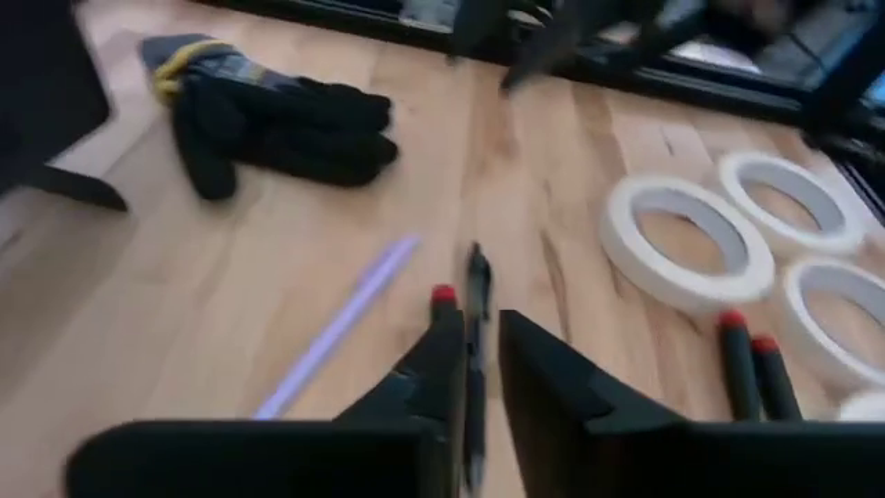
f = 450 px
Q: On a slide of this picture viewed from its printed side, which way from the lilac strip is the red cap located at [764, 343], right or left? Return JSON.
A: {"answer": "right"}
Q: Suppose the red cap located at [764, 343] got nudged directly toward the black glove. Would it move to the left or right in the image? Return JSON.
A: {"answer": "left"}
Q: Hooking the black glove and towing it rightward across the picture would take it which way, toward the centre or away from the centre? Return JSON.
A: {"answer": "toward the centre"}
